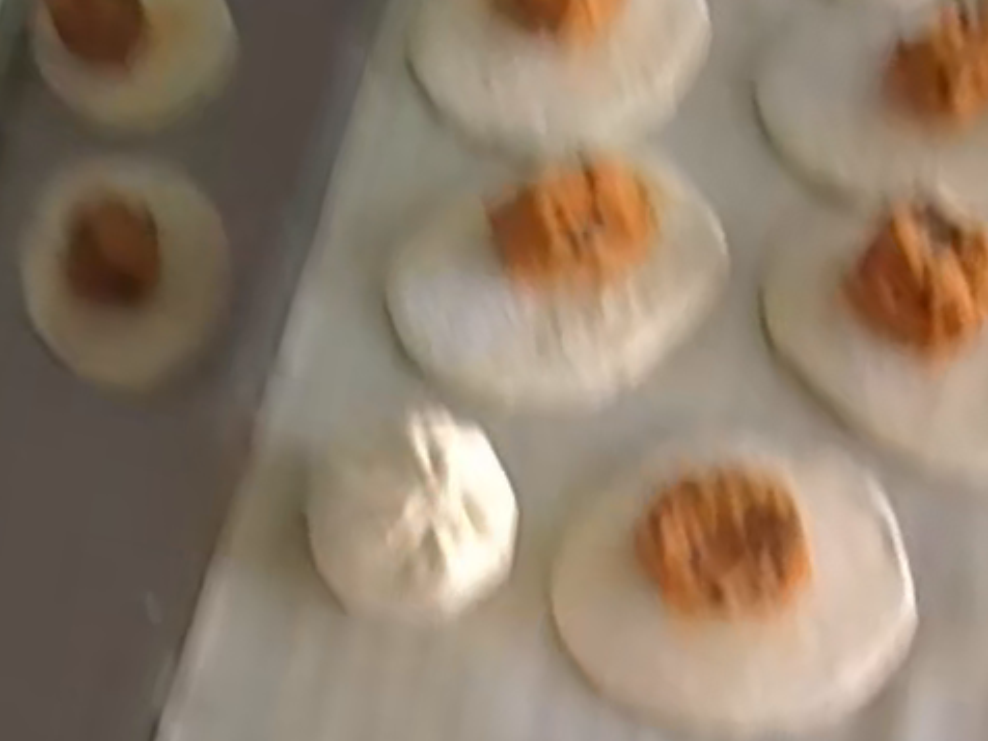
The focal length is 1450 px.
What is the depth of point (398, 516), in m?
0.37
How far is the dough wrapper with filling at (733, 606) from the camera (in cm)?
39.7
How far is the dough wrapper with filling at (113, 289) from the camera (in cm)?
57.6
